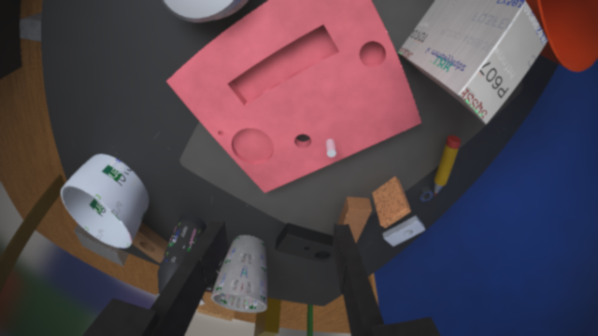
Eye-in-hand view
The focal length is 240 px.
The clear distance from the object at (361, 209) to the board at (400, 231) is 5 cm.
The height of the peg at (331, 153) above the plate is 2 cm.
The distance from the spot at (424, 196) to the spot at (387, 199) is 8 cm.
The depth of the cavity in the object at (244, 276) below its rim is 11 cm.
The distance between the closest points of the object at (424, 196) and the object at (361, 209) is 7 cm.
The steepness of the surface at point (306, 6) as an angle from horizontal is 0 degrees.
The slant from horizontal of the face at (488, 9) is 90 degrees.
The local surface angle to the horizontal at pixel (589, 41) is 90 degrees.
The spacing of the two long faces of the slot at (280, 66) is 3 cm.
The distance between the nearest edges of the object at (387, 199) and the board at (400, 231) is 9 cm.
